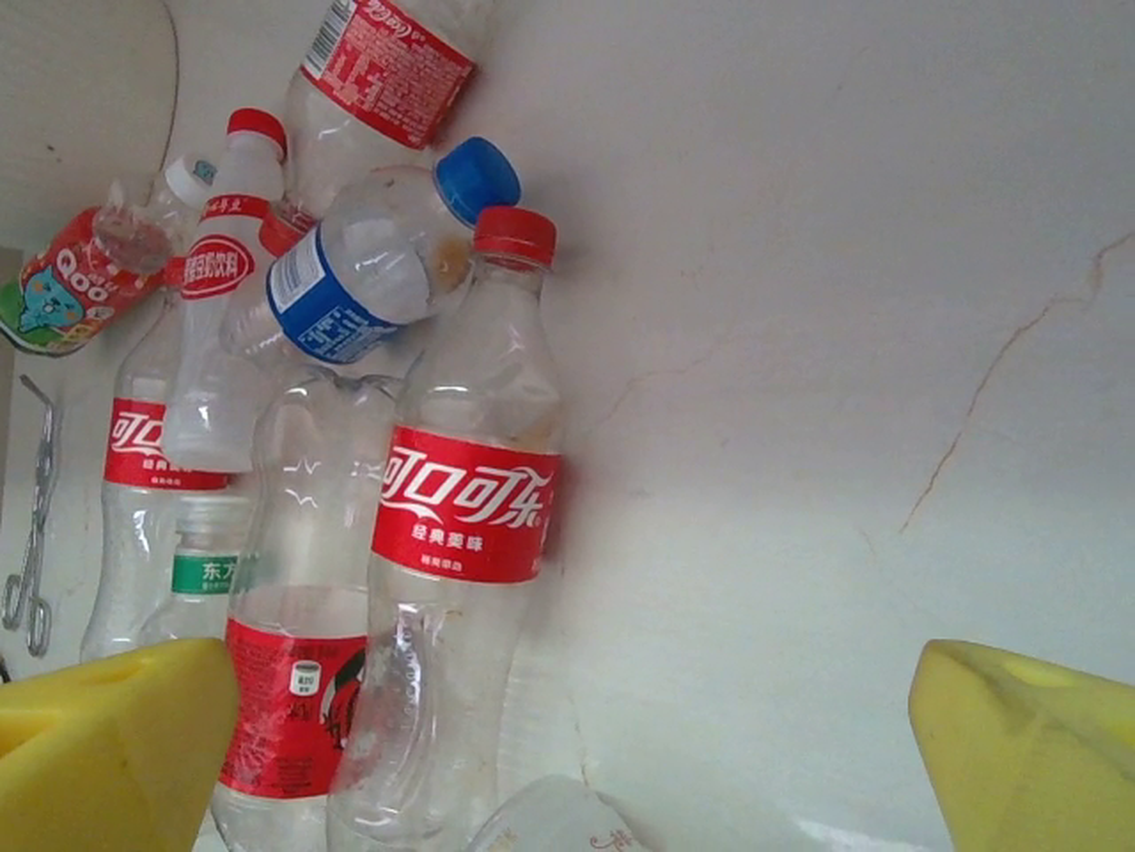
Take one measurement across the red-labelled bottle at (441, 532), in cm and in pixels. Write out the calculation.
Real size ≈ 5.8 cm
Edges: (376, 520), (540, 550)
Apparent size = √((540 − 376)² + (550 − 520)²) = 167 px
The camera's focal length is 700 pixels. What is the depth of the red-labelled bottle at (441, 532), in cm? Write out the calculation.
Depth = focal length × real size ÷ apparent size = 700 × 5.8 ÷ 167 = 24.3 cm
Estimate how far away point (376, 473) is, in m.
0.289
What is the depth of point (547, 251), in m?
0.253
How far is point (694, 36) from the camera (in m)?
0.253
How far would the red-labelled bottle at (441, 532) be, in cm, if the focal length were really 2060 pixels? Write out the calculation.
Depth = focal length × real size ÷ apparent size = 2060 × 5.8 ÷ 167 = 71.5 cm
